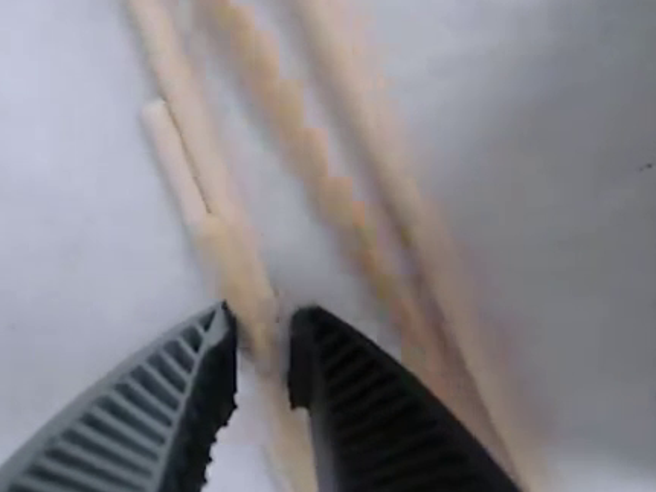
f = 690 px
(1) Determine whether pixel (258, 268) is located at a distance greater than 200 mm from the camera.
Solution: No
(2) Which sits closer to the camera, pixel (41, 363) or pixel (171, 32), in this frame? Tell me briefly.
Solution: That would be pixel (171, 32).
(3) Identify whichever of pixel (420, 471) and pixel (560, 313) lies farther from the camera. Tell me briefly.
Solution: Pixel (560, 313) lies farther out.
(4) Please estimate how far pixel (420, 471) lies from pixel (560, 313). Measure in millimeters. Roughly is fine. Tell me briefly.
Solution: Roughly 47 mm.
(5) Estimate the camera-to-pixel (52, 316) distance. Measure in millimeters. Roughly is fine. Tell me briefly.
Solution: Approximately 123 mm.
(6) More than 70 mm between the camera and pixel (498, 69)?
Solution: Yes
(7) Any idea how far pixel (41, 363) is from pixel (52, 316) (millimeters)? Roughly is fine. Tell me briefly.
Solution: I get 10 mm.
